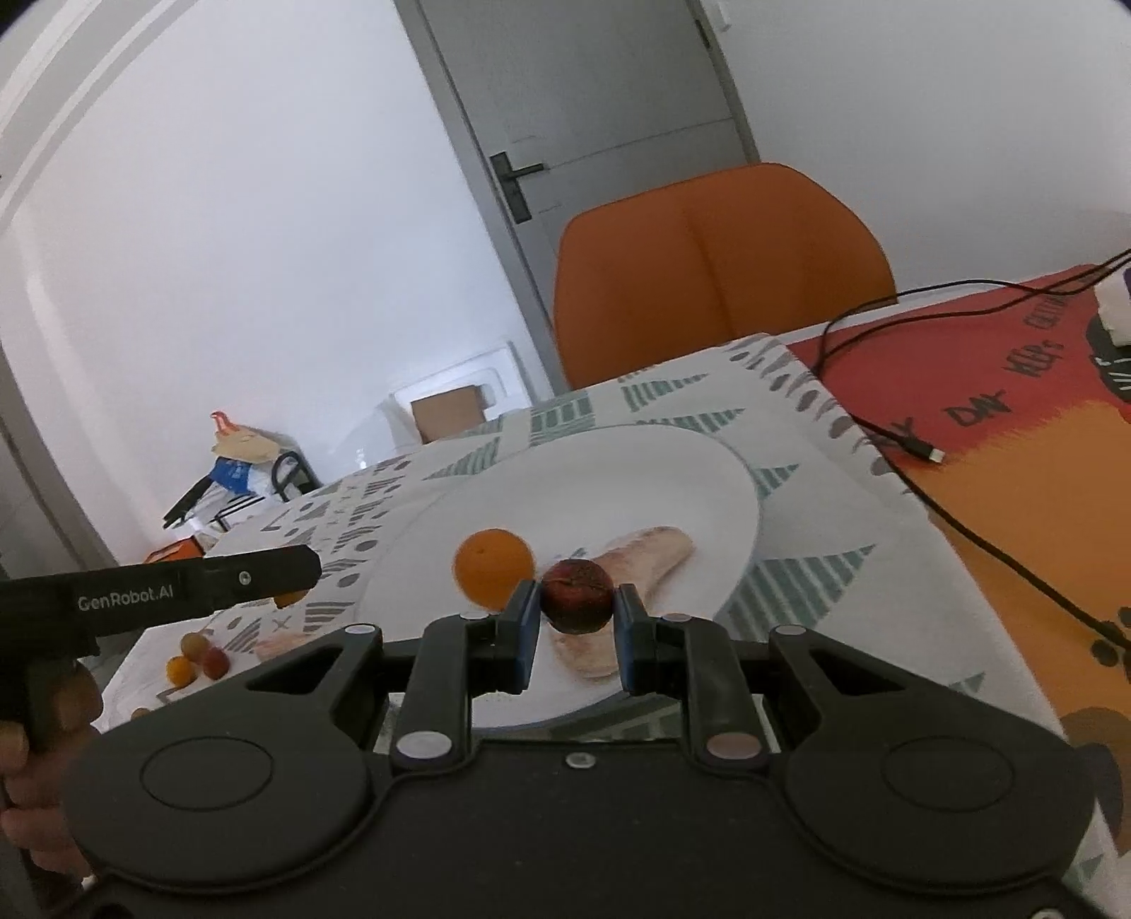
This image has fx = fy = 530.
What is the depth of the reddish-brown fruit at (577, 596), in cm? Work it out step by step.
Actual span ≈ 1.9 cm
Endpoints: (577, 559), (577, 634)
Span in the image = 634 - 559 = 75 px
Depth = focal length × actual span / span in the image = 530 × 1.9 / 75 = 13.4 cm
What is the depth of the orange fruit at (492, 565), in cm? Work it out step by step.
Actual span ≈ 4.0 cm
Endpoints: (465, 594), (520, 538)
Span in the image = √((520 - 465)² + (594 - 538)²) = 78 px
Depth = focal length × actual span / span in the image = 530 × 4.0 / 78 = 27.2 cm
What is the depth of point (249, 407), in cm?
177.8
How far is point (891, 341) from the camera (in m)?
0.387
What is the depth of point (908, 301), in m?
0.450
